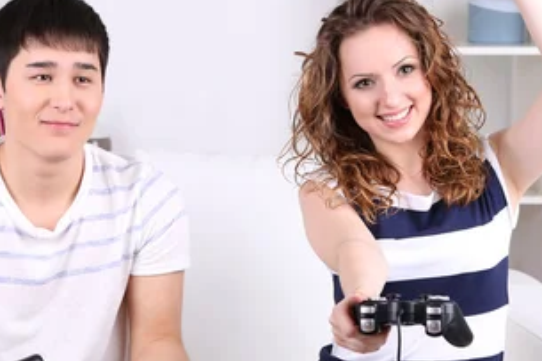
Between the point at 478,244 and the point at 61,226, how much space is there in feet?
1.94

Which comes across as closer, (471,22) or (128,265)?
(128,265)

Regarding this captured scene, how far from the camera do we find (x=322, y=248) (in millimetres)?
1956

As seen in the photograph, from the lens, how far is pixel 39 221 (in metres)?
2.02

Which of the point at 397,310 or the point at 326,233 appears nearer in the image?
the point at 397,310

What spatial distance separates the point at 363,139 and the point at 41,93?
0.47 m

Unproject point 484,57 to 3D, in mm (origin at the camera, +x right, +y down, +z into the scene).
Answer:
(530, -305, 3541)

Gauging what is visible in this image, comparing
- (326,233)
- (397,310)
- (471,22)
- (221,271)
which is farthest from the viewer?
(471,22)

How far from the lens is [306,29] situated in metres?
3.60

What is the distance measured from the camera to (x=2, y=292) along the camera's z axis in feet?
6.52

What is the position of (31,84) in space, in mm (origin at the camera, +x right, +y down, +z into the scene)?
(-337, -135, 1976)

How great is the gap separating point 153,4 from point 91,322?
1.67 meters

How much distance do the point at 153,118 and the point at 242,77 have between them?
0.82 feet

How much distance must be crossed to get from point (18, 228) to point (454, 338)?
723 millimetres

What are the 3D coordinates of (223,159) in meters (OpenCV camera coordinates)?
(-0.09, -0.04, 2.54)

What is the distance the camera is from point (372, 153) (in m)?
2.06

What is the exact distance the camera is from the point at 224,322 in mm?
2444

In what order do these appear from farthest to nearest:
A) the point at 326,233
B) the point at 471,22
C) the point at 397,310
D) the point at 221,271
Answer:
the point at 471,22, the point at 221,271, the point at 326,233, the point at 397,310

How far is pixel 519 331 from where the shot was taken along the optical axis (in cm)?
235

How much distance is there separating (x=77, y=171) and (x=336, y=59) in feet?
1.34

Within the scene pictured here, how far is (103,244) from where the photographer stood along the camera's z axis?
6.64ft

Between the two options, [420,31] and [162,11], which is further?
[162,11]

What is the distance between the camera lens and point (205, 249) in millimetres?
2454
